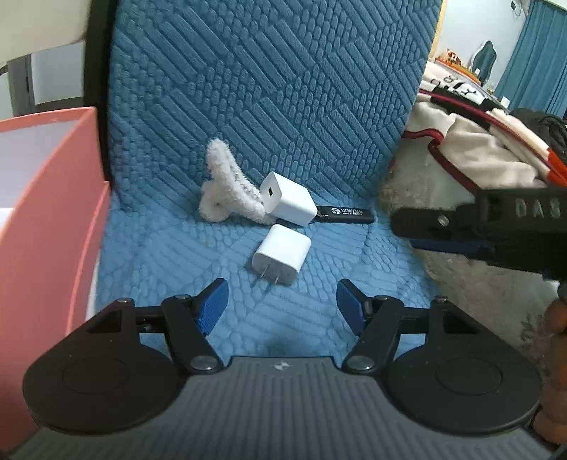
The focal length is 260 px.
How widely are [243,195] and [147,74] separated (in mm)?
153

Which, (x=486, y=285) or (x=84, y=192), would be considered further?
(x=486, y=285)

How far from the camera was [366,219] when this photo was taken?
33.7cm

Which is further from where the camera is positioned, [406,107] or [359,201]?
[359,201]

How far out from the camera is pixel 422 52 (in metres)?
0.246

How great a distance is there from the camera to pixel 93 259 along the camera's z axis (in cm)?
19.2

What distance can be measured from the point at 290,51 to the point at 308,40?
0.88 inches

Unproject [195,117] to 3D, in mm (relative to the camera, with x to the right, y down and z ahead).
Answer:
(-87, -105, 239)

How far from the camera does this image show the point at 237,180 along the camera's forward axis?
0.271 m

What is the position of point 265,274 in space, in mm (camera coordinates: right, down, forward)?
(-16, 45, 240)

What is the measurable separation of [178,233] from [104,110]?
0.478 ft

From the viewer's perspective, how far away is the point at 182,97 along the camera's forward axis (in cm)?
22.2

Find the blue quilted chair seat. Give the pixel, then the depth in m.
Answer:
(170, 255), 0.232 m

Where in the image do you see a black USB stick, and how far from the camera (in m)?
(346, 214), 0.331 m

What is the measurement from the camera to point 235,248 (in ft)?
0.850

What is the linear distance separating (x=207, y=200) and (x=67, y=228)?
14.5 cm

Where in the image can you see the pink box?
(50,226)

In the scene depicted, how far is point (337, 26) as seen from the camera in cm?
21.7

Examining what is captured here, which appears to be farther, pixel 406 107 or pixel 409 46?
pixel 406 107

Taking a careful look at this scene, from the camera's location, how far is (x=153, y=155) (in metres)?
0.245

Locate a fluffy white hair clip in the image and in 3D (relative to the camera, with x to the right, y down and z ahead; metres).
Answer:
[227, 191], at (-0.054, -0.031, 0.252)
